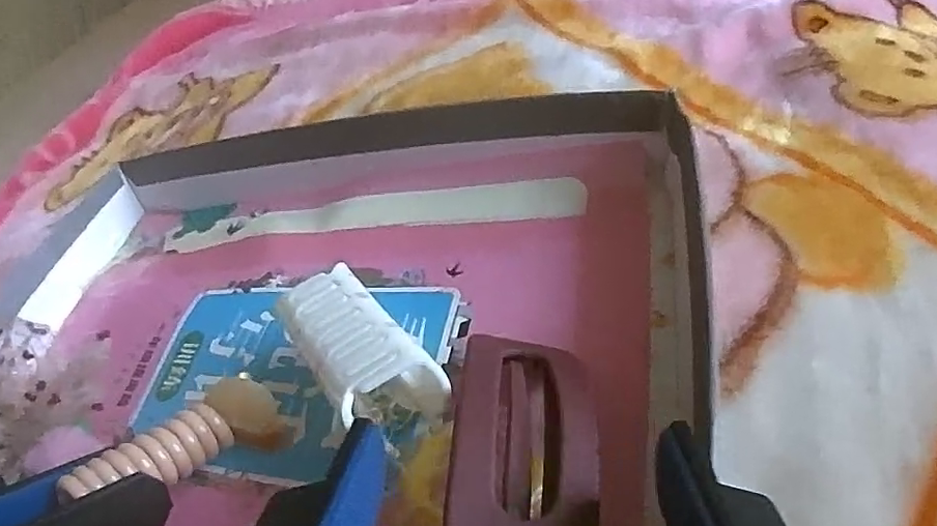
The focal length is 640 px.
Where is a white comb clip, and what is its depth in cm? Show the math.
Location: (344, 333)
Opposite edges: (318, 380), (404, 330)
Size in the image = √((404 − 318)² + (380 − 330)²) = 99 px
True size ≈ 2.6 cm
Distance = focal length × true size ÷ size in the image = 640 × 2.6 ÷ 99 = 16.8 cm
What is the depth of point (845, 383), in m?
0.17
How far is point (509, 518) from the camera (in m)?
0.12
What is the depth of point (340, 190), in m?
0.29
